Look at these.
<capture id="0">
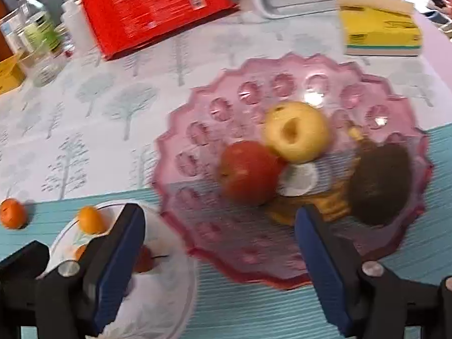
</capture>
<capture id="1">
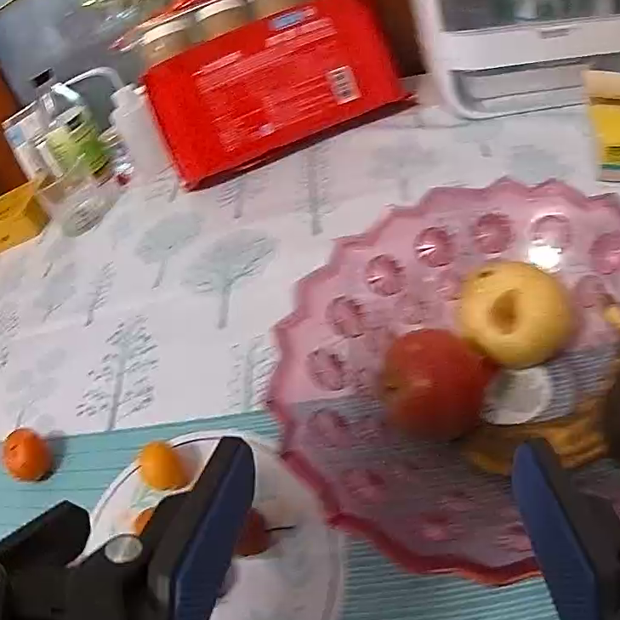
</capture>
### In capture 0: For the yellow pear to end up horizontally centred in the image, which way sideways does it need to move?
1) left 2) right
1

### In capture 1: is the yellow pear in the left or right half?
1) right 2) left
1

